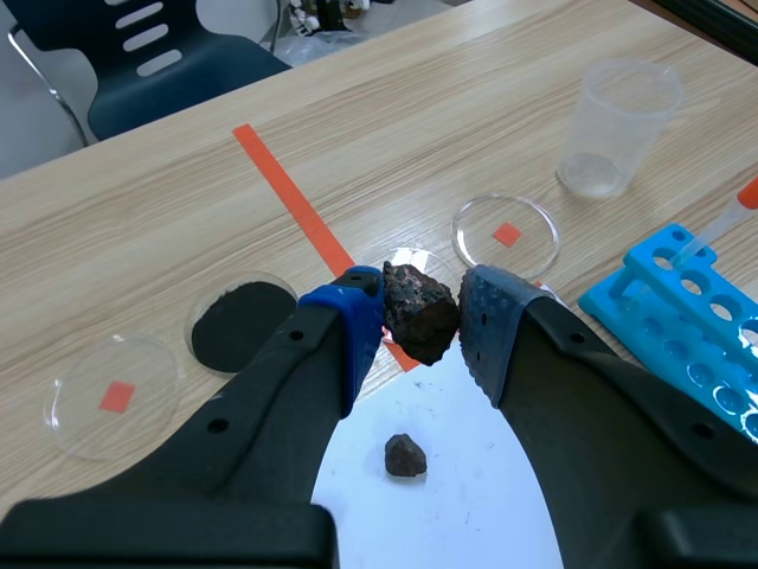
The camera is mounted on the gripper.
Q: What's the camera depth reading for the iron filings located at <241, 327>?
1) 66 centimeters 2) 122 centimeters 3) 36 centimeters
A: 3)
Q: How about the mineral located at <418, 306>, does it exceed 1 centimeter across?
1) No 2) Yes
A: 2)
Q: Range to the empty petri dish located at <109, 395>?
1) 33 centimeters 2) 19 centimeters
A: 1)
